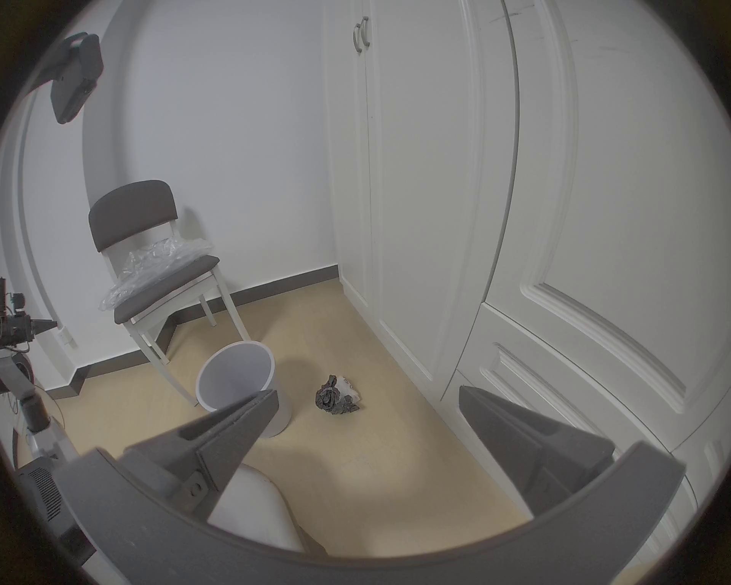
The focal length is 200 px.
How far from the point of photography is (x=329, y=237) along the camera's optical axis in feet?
3.790

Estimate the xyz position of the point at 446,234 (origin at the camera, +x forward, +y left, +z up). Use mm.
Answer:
(335, -147, 106)

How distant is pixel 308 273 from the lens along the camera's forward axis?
3.962 feet

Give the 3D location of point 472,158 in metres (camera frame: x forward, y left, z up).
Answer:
(0.234, -0.159, 0.200)

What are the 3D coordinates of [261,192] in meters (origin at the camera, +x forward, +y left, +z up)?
(0.863, 0.529, 0.510)

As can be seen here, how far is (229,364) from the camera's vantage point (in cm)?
50.3

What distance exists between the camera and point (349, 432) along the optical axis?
518mm

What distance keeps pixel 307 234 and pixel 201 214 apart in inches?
23.14

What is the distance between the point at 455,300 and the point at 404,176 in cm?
28.3

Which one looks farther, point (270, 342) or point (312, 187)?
point (312, 187)

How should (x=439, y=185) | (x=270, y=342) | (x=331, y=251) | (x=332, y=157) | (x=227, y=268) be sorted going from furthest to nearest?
(x=331, y=251) > (x=227, y=268) > (x=270, y=342) > (x=332, y=157) > (x=439, y=185)

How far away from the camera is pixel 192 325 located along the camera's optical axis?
916 millimetres

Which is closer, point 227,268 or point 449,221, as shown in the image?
point 449,221

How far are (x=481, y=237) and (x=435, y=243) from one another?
0.346ft

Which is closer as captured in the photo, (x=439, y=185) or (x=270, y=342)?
(x=439, y=185)

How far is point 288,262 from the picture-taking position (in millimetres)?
1111

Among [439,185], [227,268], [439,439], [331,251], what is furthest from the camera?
[331,251]

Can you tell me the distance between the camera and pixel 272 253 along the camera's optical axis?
41.05 inches

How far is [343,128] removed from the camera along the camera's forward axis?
1.790 ft

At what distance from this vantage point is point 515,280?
238mm

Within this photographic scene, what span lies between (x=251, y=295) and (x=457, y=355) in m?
1.136

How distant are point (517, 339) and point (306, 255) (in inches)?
43.71

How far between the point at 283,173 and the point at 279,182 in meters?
0.049
